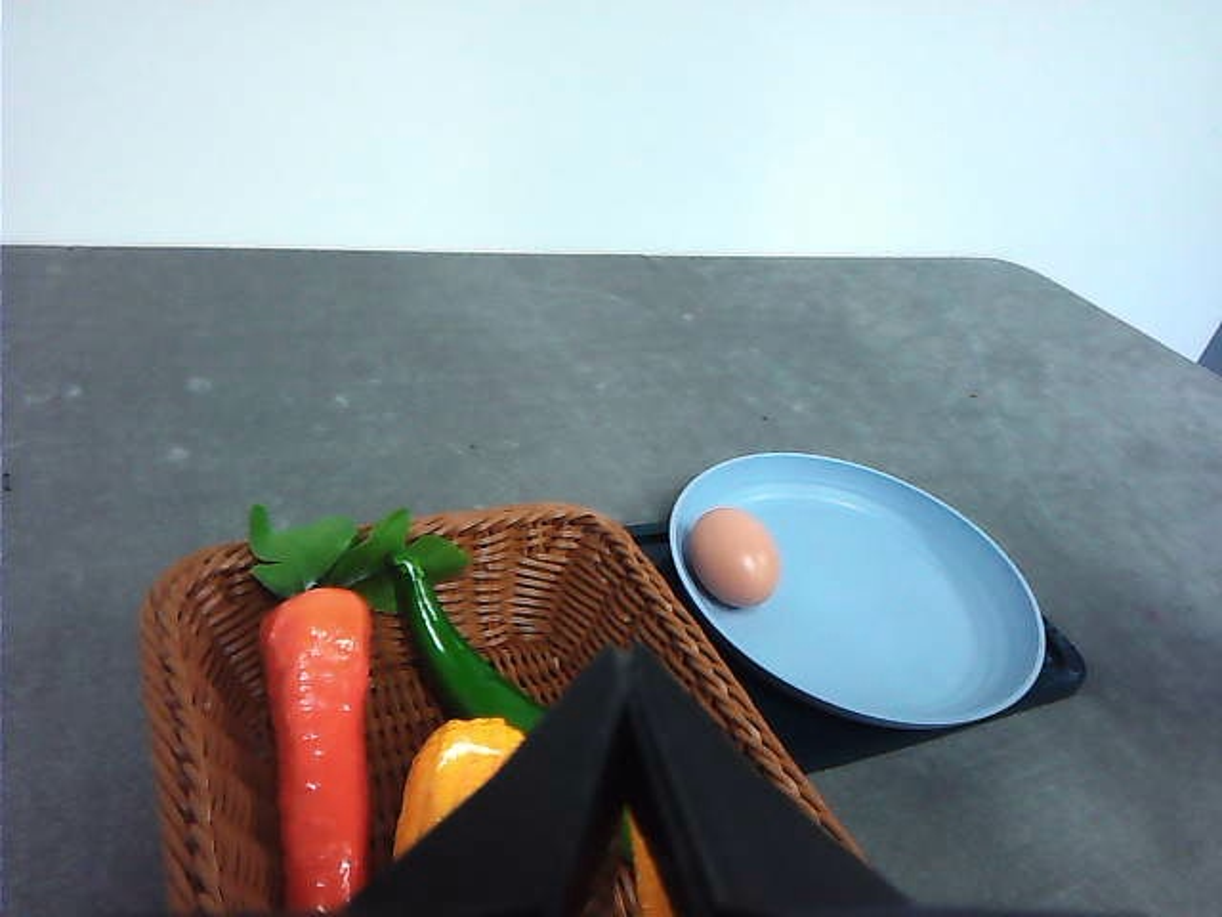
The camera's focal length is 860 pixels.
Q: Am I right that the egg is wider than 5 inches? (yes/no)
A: no
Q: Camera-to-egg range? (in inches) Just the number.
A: 17.4
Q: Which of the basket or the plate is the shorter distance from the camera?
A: basket
